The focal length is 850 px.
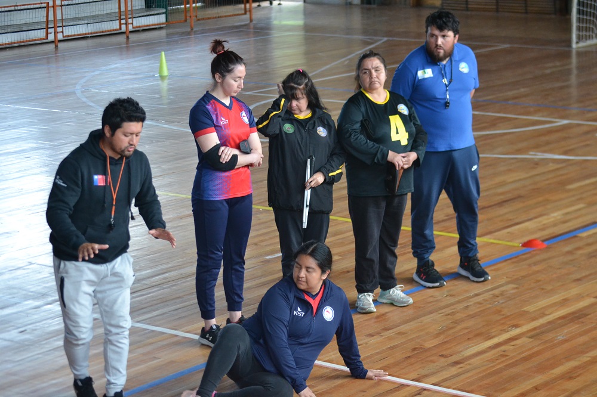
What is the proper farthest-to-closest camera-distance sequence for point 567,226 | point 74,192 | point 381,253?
point 567,226
point 381,253
point 74,192

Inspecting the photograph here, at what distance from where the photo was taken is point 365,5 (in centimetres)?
3238

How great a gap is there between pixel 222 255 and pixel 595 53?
15.2 m

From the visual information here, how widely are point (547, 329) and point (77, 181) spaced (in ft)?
10.8

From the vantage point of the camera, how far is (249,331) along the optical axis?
4770 mm

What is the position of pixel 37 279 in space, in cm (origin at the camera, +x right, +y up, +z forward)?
(-214, -67, 700)

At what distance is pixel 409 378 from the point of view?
511 cm

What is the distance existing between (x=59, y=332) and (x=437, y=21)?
3.48 meters

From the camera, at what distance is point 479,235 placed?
784 centimetres

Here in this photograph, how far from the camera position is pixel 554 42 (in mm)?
21016

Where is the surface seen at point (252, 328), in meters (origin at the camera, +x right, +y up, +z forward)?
(-0.26, -0.73, 4.77)

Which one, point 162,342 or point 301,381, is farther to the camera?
point 162,342

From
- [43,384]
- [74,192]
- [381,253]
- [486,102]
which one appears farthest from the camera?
[486,102]

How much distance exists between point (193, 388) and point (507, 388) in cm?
184

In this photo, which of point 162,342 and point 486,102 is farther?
point 486,102

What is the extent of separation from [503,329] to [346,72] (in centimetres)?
1233

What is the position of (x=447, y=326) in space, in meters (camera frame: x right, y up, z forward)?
(1.03, -0.88, 5.87)

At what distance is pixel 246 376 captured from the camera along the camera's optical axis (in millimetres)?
4660

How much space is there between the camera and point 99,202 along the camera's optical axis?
14.5 ft

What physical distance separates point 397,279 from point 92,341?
2.47 meters

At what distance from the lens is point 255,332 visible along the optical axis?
4.76 m

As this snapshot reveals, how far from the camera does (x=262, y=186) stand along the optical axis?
9727 millimetres
